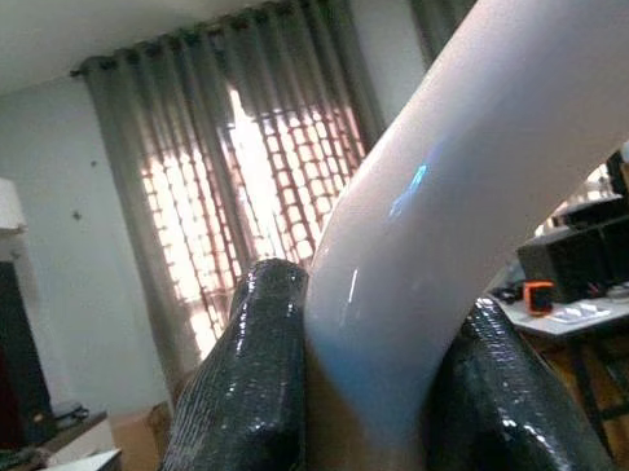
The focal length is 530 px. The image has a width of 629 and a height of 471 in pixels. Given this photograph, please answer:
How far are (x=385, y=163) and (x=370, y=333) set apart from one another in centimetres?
2.2

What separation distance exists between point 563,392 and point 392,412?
21 millimetres

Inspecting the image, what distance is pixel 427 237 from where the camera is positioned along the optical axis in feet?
0.214

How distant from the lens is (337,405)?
0.072m

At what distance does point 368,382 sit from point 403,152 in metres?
0.030

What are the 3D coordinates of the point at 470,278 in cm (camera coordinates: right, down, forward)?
(2.0, 0.6, 6.8)

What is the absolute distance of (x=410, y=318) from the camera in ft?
0.212

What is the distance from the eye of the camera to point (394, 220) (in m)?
0.067

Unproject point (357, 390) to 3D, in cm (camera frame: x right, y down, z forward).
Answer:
(0.6, 2.1, 6.9)

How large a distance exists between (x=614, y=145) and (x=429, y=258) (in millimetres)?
30

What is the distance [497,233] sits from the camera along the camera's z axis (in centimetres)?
7.0

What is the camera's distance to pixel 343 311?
6.7cm

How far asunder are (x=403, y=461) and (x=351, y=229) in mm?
33

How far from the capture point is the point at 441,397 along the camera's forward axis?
6.5 centimetres

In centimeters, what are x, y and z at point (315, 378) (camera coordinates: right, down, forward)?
(0.0, 2.0, 7.3)

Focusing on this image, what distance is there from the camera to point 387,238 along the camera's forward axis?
0.066 metres

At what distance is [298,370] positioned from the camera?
0.068 meters
